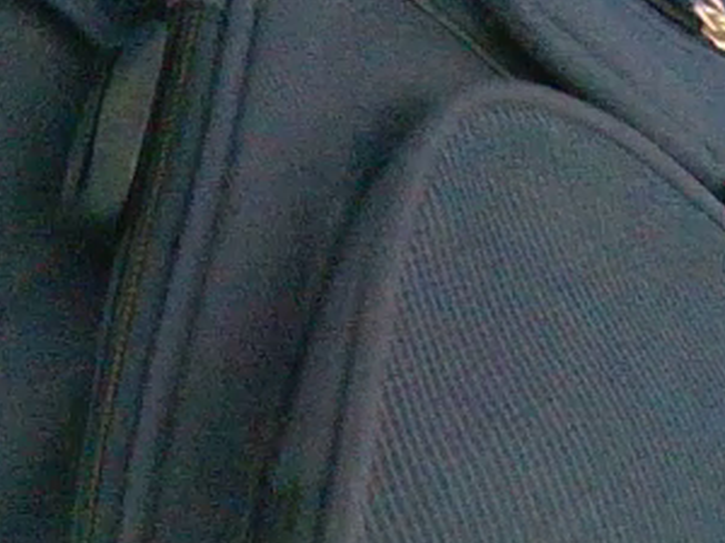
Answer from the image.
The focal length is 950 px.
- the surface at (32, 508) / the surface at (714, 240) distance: 14.3 cm
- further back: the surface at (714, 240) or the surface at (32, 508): The surface at (714, 240)
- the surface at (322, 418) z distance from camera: 13.7 cm
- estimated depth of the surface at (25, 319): 15.9 cm
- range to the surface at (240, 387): 14.4 cm
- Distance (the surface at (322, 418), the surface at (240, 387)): 1.5 cm
